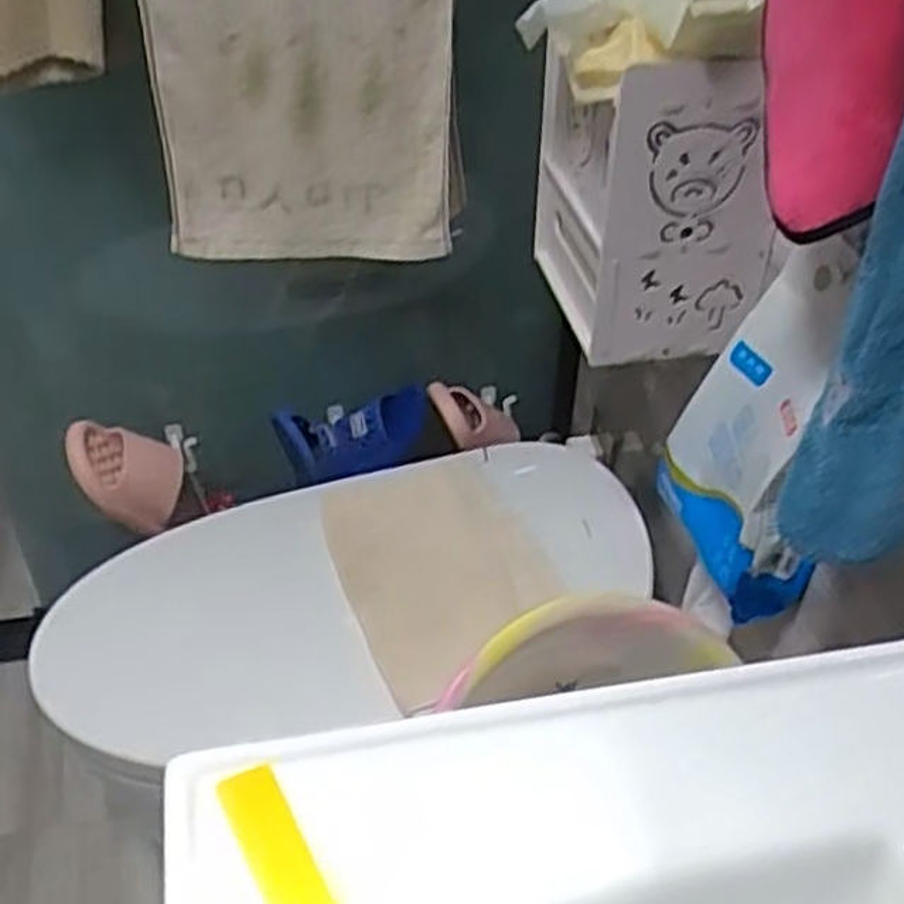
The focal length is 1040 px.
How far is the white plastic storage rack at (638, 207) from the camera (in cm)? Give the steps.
Edges: (653, 65), (653, 362)
Physical size: about 25.4 cm
Size in the image = 362 - 65 = 297 px
Distance from the camera = focal length * physical size / size in the image = 1040 * 25.4 / 297 = 88.9 cm
